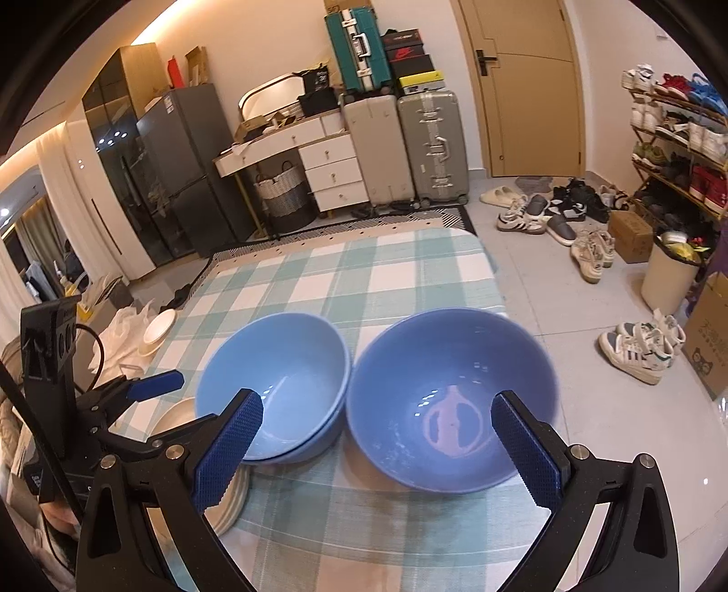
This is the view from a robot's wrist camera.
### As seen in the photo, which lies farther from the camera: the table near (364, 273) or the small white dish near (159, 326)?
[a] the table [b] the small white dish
b

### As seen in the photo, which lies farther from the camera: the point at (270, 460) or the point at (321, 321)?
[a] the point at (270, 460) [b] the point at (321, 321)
b

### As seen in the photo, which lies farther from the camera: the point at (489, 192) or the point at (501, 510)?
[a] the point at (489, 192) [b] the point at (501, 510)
a

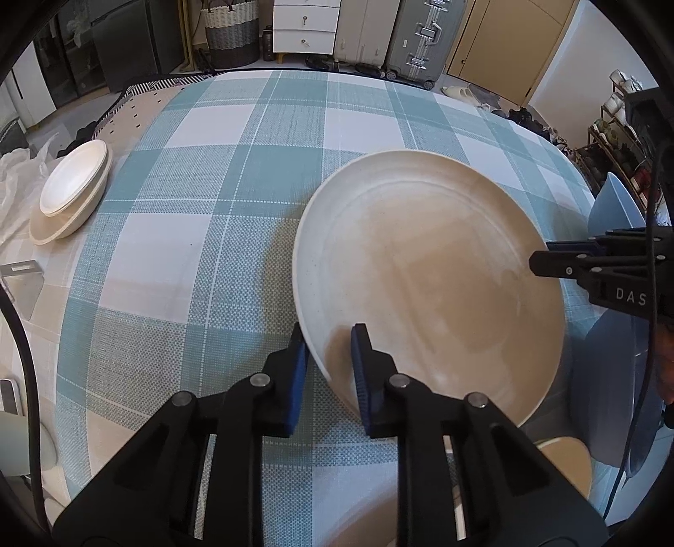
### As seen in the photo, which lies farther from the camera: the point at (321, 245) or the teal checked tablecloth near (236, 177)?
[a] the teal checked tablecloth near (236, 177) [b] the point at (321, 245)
a

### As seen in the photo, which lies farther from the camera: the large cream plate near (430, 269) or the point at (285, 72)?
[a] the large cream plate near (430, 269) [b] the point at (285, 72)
b

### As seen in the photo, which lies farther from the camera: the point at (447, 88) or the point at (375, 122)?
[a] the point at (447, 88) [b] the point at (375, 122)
a

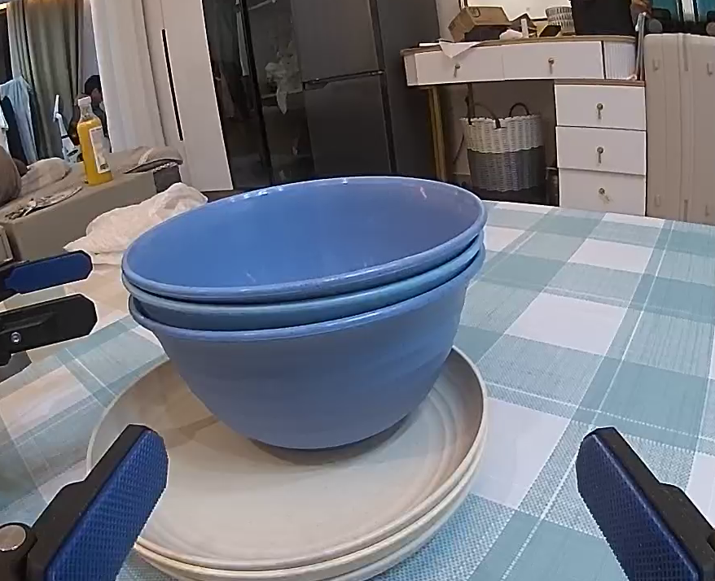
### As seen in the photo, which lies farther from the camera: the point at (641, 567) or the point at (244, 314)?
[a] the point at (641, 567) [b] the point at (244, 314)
b

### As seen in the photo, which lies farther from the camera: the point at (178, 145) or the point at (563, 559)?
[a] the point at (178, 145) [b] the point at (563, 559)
a

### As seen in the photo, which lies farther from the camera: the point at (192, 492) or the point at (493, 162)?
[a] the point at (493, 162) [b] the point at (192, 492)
a

